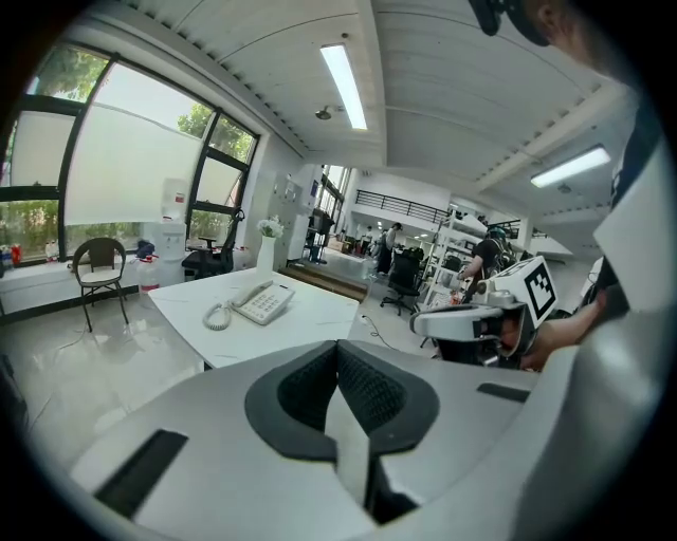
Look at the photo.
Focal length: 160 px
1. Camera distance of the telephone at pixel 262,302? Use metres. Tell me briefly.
The distance between the lens and the telephone at pixel 262,302 is 0.54 m.
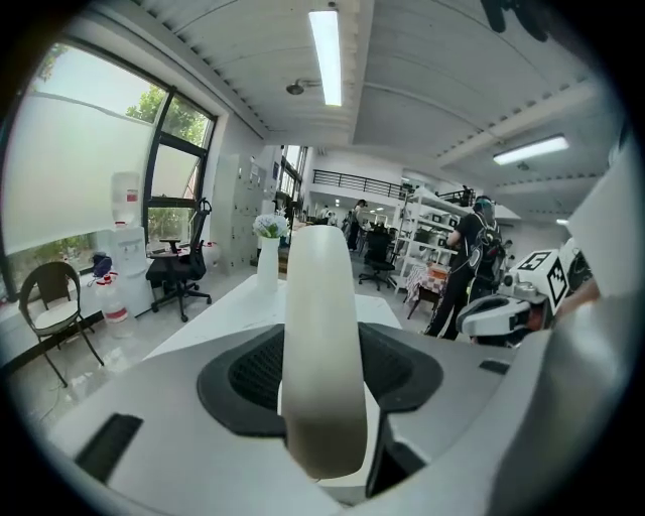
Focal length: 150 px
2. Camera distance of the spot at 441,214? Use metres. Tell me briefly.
The distance between the lens and the spot at 441,214 is 2.52 m.
